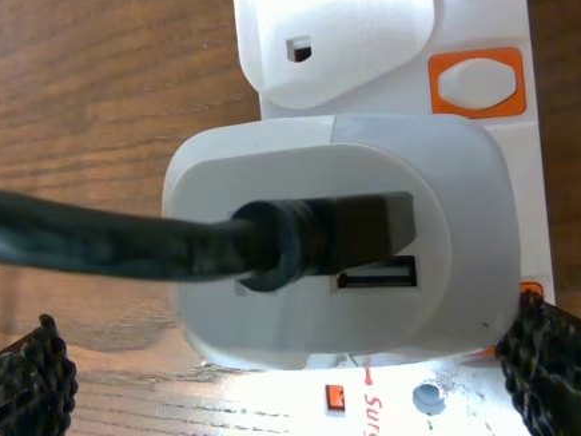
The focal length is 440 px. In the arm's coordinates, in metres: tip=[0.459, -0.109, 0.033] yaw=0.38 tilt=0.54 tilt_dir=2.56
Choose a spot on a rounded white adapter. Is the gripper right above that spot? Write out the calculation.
Rounded white adapter: at (428, 155)
Going straight down, the gripper lands at: (267, 352)
Offset right in the image ≈ 0.032 m
Offset up in the image ≈ 0.041 m
Image right, in the arm's axes = (cos(yaw), sin(yaw)) = (cos(0.38), sin(0.38)) = (0.929, 0.371)
Image up, in the arm's axes = (-sin(yaw), cos(yaw)) = (-0.371, 0.929)
Move = offset right × image right + offset up × image up = 0.032 × (0.929, 0.371) + 0.041 × (-0.371, 0.929) = (0.015, 0.050) m
New position = tip + move = (0.459, -0.109) + (0.015, 0.050) = (0.474, -0.059) m
Distance to move = √(0.015² + 0.050²) = 0.052 m
Lined up (within 0.02 m)? 0.052 ≥ 0.02, so no
